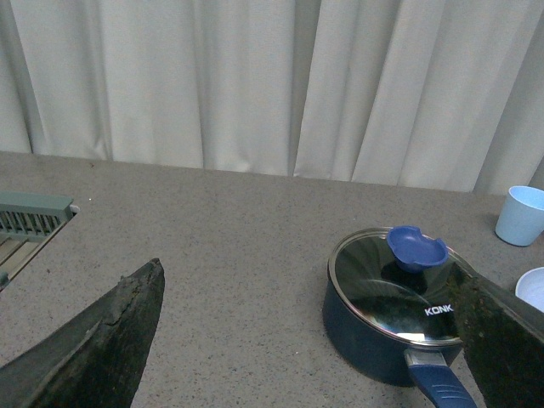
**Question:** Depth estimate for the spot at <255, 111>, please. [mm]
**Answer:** 664

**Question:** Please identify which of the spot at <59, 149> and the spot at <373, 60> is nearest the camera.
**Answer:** spot at <373, 60>

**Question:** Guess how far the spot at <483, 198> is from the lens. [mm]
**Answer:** 721

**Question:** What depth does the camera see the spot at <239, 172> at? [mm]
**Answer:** 745

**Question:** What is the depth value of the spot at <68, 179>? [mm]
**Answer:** 673

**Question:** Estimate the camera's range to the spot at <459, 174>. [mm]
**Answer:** 720

